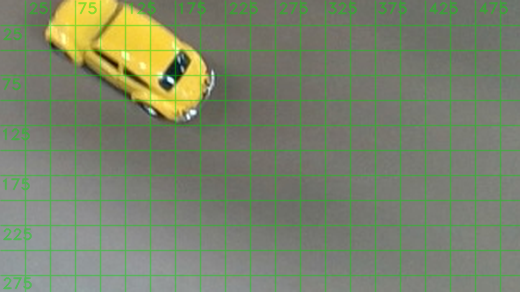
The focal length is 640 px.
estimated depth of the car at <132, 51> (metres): 0.37
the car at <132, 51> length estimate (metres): 0.11
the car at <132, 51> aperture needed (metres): 0.05
